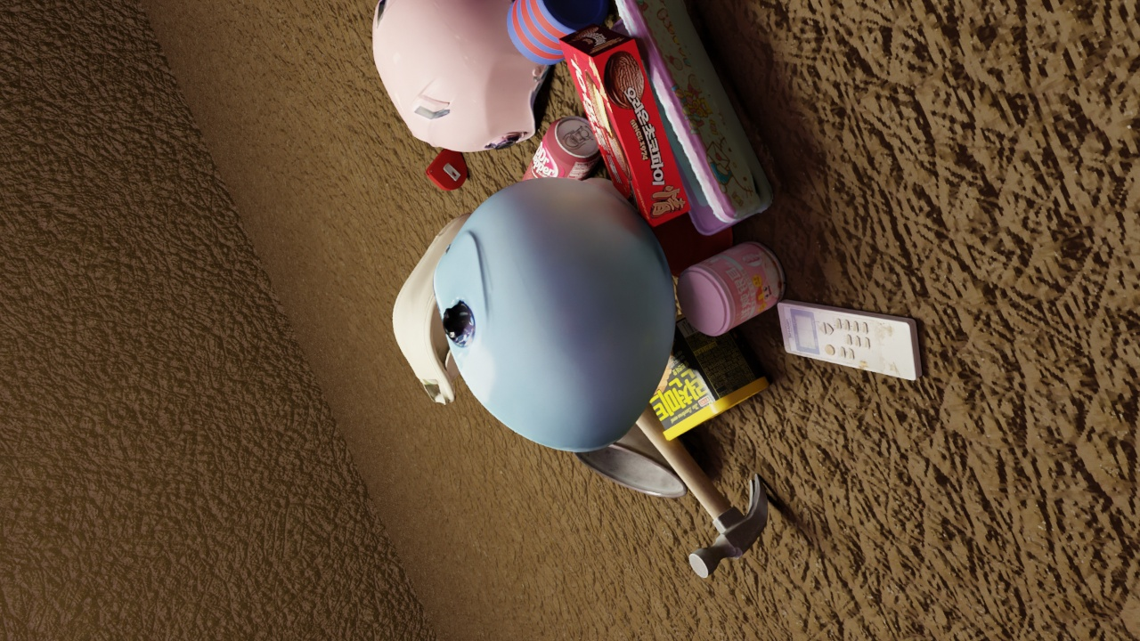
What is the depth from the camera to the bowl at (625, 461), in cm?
97.6
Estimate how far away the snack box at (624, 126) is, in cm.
72.5
